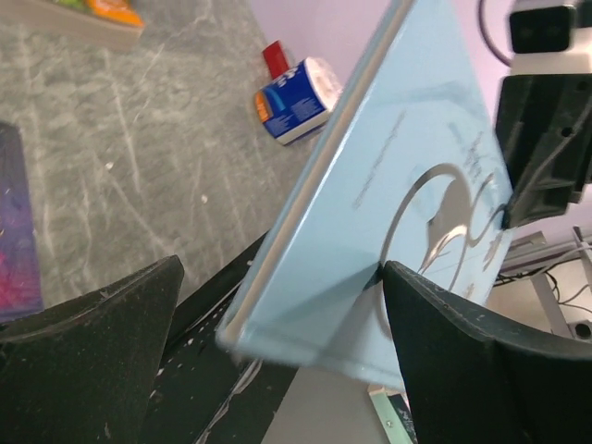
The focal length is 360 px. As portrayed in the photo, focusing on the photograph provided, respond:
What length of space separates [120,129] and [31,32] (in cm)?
9.7

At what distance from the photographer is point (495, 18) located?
0.62 m

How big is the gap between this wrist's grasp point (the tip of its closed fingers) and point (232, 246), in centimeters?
26.3

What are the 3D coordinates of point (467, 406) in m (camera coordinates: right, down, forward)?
(0.037, 0.039, 0.076)

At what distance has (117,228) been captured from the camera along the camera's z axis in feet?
0.96

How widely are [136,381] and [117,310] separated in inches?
1.09

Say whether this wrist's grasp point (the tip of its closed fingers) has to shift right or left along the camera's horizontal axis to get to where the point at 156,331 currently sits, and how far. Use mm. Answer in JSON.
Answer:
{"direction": "left", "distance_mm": 41}

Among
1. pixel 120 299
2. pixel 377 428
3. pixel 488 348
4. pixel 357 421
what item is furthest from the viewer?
pixel 377 428

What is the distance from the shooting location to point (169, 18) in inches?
18.67

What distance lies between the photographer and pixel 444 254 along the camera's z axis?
0.618 ft

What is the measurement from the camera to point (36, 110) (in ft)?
0.90

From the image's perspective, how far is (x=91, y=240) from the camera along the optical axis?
27.1cm

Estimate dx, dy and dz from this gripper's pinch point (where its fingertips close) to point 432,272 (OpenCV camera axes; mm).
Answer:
(75, 6, 32)

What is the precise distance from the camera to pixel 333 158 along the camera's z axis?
114 mm

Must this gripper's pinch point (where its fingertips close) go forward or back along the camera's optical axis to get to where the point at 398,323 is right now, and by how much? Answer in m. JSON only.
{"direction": "back", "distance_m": 0.022}

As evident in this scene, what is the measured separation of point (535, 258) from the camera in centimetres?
69.3

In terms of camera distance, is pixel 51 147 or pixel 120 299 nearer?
pixel 120 299

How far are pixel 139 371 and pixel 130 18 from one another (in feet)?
1.19

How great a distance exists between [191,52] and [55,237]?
0.34 metres

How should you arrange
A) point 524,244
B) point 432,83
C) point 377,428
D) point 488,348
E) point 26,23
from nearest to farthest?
point 488,348 → point 432,83 → point 26,23 → point 377,428 → point 524,244

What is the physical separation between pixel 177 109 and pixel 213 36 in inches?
8.26

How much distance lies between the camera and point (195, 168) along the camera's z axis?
15.80 inches

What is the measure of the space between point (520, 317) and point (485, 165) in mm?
748

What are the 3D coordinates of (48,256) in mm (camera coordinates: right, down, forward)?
(-167, 22, 243)

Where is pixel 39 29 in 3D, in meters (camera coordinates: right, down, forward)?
(-0.216, -0.165, 0.303)

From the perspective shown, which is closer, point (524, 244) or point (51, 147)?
point (51, 147)

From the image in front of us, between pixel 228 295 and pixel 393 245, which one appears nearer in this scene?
pixel 393 245
